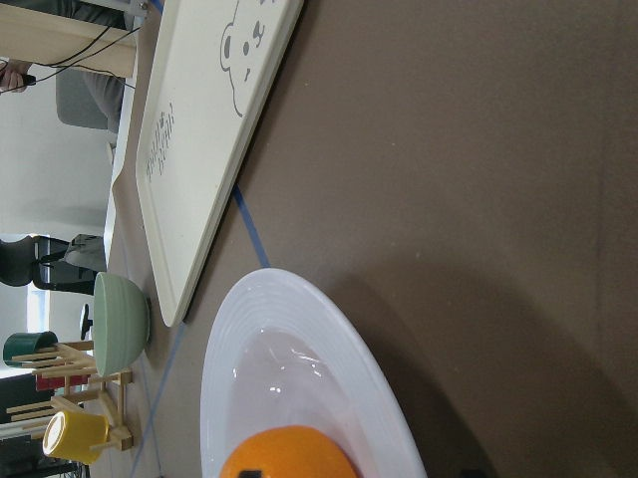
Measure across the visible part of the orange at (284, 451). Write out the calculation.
Real size ≈ 5.1 cm
Edge pixels: (233, 451), (342, 451)
Size in the image = 342 - 233 = 109 px
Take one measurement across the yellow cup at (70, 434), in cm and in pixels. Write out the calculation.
Real size ≈ 9.1 cm
Edge pixels: (46, 429), (105, 442)
Size in the image = √((105 - 46)² + (442 - 429)²) = 60 px
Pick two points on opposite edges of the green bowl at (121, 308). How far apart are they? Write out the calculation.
Real size ≈ 11.7 cm
Edge pixels: (118, 370), (123, 277)
Size in the image = √((123 - 118)² + (370 - 277)²) = 93 px
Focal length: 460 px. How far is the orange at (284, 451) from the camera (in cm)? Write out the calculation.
Depth = focal length × real size / size in the image = 460 × 5.1 / 109 = 21.5 cm
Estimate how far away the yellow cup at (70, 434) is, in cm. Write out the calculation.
Depth = focal length × real size / size in the image = 460 × 9.1 / 60 = 69.8 cm
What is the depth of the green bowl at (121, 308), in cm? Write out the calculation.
Depth = focal length × real size / size in the image = 460 × 11.7 / 93 = 57.9 cm
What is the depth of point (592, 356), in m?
0.128
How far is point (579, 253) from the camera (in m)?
0.131
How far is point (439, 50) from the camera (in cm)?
17.6
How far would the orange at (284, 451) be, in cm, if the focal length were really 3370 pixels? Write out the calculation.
Depth = focal length × real size / size in the image = 3370 × 5.1 / 109 = 157.7 cm
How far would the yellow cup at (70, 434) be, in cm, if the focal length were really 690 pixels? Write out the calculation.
Depth = focal length × real size / size in the image = 690 × 9.1 / 60 = 104.7 cm
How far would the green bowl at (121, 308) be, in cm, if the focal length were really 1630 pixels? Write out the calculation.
Depth = focal length × real size / size in the image = 1630 × 11.7 / 93 = 205.1 cm
